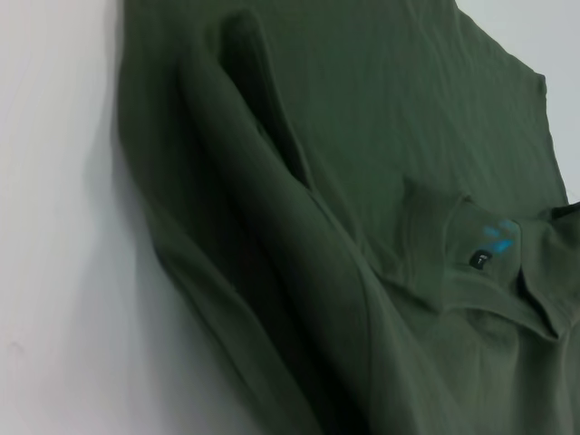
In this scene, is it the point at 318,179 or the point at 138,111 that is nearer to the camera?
the point at 138,111

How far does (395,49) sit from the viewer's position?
1.312ft

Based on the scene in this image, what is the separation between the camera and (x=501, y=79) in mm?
538

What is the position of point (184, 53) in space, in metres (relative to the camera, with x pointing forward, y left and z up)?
(0.247, 0.044, 0.075)

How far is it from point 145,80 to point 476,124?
1.050ft

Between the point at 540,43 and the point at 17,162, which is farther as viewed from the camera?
the point at 540,43

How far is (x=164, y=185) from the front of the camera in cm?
22.4

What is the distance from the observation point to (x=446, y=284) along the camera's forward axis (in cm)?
32.4

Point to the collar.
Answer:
(489,255)

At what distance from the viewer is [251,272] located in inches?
9.54

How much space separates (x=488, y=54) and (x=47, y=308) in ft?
1.57

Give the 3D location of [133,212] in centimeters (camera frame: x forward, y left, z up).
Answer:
(21.3, 5.8, 0.3)

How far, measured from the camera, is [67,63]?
21.1 cm

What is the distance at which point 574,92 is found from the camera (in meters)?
0.72

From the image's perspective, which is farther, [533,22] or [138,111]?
[533,22]

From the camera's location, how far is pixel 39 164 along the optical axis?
192 millimetres

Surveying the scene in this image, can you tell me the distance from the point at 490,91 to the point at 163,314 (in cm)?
41.3

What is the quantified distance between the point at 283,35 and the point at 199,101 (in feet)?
0.31
